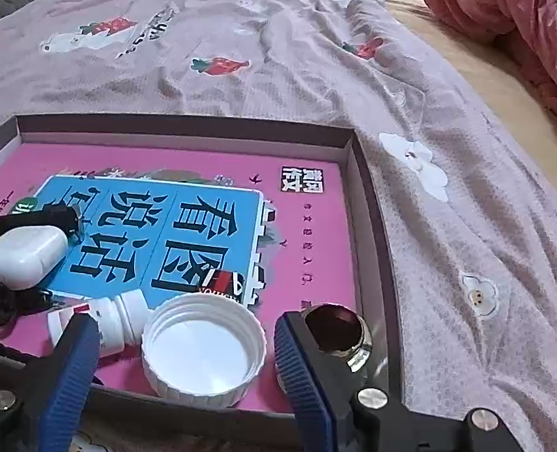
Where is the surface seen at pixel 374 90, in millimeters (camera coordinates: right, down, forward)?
(126, -165, 470)

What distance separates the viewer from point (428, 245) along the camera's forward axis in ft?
0.855

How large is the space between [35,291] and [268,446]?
0.141 meters

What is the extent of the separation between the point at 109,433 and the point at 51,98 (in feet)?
1.272

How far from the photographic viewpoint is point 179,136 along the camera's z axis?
1.028 feet

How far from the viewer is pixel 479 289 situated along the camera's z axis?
0.239 meters

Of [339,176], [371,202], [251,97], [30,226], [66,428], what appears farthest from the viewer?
[251,97]

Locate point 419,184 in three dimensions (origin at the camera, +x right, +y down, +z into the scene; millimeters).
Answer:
(113, -31, 302)

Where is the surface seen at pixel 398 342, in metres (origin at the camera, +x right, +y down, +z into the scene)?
(0.053, 0.049, 0.162)

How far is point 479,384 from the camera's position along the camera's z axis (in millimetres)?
192

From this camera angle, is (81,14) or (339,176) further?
(81,14)

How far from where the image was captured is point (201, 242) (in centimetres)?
23.8

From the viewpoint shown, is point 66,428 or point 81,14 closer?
point 66,428

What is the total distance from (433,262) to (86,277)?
217 millimetres

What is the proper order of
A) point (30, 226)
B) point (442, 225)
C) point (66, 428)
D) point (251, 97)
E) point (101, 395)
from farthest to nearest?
point (251, 97) → point (442, 225) → point (30, 226) → point (101, 395) → point (66, 428)

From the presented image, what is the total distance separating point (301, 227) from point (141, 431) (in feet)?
0.509

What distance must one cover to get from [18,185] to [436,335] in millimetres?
313

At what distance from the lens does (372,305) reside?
0.657ft

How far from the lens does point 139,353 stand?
6.90 inches

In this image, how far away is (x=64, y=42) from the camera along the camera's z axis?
1.706 feet

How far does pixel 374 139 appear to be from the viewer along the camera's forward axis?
0.340 metres

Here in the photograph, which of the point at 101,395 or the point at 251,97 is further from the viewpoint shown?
the point at 251,97

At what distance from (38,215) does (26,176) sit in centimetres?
9.6
